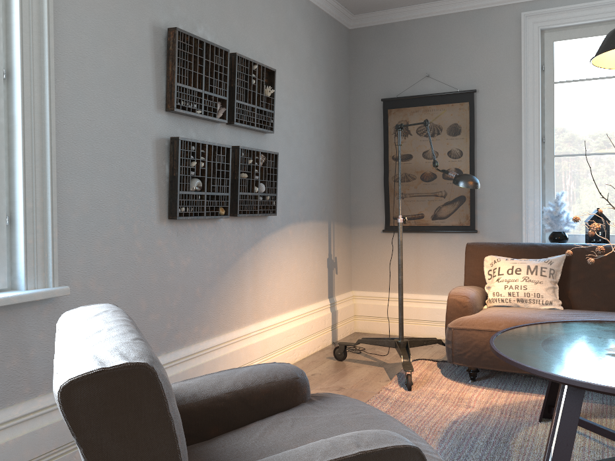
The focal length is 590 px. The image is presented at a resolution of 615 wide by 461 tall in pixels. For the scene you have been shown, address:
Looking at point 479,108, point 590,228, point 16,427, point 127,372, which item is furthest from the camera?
point 479,108

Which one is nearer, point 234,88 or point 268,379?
point 268,379

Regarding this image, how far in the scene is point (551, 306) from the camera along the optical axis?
3.65m

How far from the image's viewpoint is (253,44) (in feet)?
12.1

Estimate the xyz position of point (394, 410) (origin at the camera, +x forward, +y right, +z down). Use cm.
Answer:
(305, 45, 93)

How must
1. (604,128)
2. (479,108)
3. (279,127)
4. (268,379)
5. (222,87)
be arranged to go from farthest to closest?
1. (479,108)
2. (604,128)
3. (279,127)
4. (222,87)
5. (268,379)

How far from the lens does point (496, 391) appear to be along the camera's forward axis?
337cm

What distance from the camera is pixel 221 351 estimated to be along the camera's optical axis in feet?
11.0

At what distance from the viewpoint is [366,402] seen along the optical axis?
3.11m

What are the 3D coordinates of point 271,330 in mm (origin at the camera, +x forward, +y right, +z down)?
(3866, -234, 657)

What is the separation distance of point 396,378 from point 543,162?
7.02ft

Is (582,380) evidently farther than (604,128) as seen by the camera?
No

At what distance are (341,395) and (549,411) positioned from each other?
1449 mm

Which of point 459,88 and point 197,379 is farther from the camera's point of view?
point 459,88

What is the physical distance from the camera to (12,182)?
2.22m

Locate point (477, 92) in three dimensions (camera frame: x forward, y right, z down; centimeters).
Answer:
(464, 135, -110)

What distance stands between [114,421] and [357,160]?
424 centimetres

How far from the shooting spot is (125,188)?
270 cm

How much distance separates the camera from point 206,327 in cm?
326

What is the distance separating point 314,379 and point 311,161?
1.63m

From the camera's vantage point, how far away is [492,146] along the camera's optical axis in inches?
181

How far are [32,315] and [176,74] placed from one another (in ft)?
4.40

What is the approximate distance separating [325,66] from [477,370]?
8.48 ft
